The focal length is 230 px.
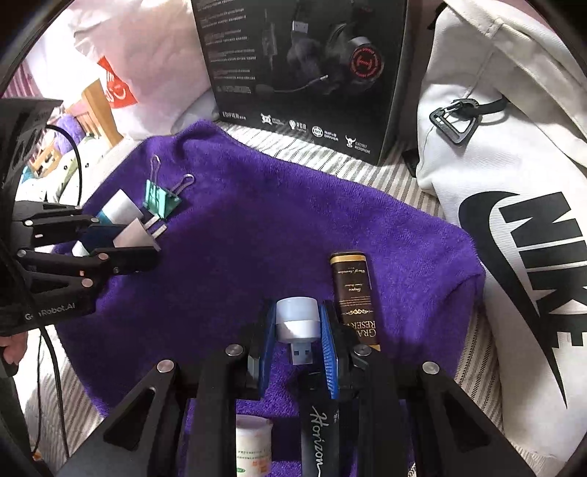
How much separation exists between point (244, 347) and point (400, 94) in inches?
7.81

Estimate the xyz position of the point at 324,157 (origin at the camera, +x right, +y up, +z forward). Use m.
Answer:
(0.025, 0.090, 0.208)

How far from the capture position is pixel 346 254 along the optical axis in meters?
0.138

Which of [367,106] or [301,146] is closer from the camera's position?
[367,106]

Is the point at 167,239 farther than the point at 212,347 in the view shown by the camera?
Yes

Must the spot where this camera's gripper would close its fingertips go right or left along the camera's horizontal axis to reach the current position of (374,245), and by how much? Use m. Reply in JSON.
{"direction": "right", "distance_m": 0.049}

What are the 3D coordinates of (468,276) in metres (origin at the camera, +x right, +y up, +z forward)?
(0.095, -0.015, 0.099)

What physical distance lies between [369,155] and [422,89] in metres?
0.084

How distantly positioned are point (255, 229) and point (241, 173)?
0.048m

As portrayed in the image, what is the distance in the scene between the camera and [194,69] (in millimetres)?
185

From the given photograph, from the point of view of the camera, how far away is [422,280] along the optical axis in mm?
122

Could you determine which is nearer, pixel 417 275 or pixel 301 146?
pixel 417 275

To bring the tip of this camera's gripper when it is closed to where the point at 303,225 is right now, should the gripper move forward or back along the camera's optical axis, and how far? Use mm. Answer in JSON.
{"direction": "forward", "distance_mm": 30}

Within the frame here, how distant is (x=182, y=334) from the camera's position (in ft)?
0.416

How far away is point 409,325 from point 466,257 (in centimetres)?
5.3

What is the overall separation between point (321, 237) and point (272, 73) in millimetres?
163

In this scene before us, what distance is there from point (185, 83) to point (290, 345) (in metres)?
0.298

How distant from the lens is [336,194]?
140 mm

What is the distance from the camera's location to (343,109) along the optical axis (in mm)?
167

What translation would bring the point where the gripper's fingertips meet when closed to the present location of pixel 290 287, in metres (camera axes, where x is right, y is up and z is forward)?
(-0.006, 0.013, 0.011)

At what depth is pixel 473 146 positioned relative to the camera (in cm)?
9.9

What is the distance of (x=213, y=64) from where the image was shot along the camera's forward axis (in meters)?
0.177

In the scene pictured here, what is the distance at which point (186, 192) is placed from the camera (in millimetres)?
188

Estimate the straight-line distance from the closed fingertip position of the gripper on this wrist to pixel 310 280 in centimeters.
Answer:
2.2

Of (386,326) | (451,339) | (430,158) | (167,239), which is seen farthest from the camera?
(167,239)

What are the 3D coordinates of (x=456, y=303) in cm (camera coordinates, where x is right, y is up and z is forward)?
(8.6, -3.0, 9.9)

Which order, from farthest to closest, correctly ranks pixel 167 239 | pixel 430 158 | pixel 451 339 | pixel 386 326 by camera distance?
pixel 167 239
pixel 430 158
pixel 386 326
pixel 451 339
